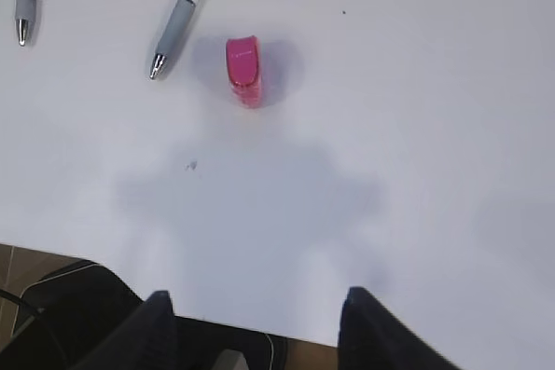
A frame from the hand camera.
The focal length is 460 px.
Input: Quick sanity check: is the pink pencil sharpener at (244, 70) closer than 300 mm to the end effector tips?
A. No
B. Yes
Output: B.
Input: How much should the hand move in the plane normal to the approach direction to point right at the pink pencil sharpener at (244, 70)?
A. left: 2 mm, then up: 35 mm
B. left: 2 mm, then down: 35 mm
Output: A.
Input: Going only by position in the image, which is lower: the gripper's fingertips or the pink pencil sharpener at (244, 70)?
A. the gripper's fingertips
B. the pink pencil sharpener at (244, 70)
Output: A.
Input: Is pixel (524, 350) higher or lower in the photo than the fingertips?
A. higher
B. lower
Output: B.
